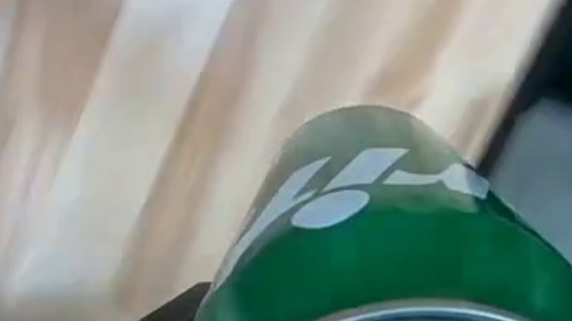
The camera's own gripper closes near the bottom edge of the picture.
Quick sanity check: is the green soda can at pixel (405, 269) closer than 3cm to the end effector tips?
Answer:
no
